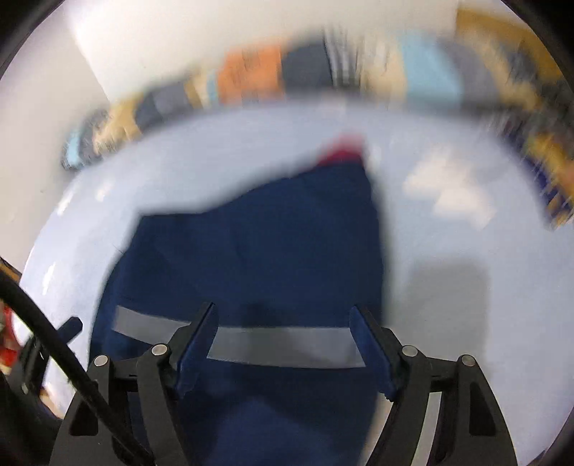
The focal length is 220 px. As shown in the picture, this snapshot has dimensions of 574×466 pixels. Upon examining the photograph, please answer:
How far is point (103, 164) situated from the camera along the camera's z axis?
0.541 m

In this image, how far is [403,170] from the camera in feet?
0.798

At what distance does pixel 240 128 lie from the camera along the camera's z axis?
380mm

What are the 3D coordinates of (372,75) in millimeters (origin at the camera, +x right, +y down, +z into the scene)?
(188, -366, 335)

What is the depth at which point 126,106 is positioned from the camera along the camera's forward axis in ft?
1.578

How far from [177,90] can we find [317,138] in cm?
45.1

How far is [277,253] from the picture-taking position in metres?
0.171

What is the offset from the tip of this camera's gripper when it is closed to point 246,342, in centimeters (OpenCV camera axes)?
(-2.7, 3.1, 1.5)

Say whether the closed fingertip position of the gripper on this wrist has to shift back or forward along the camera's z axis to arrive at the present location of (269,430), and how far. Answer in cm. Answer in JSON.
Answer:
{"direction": "back", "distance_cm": 2.2}

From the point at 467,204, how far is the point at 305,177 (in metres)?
0.206

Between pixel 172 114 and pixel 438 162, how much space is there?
0.667m

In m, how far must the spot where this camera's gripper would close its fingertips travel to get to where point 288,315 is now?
0.023

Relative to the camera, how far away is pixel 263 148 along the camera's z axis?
0.324 meters

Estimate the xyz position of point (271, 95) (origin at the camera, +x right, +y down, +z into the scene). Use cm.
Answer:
(-3.0, -36.8, 44.3)

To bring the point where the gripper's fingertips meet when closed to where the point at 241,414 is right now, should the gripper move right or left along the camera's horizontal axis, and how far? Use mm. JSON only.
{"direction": "left", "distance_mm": 30}

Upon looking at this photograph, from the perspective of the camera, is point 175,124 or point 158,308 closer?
point 158,308

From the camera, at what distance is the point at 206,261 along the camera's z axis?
0.606ft

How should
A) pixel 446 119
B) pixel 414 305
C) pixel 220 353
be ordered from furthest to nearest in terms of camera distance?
1. pixel 446 119
2. pixel 414 305
3. pixel 220 353

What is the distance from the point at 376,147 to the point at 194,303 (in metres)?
0.303

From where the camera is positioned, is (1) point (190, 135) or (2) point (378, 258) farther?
(1) point (190, 135)

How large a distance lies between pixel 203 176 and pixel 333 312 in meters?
0.280

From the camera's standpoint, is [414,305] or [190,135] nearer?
[414,305]

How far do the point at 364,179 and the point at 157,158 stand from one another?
43.5 cm

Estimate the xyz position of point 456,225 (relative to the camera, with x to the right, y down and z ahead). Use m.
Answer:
(0.191, -0.024, 0.190)

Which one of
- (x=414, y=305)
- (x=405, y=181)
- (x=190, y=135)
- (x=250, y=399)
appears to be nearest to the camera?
(x=250, y=399)

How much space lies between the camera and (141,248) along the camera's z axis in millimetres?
202

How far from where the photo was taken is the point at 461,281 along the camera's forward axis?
0.160 m
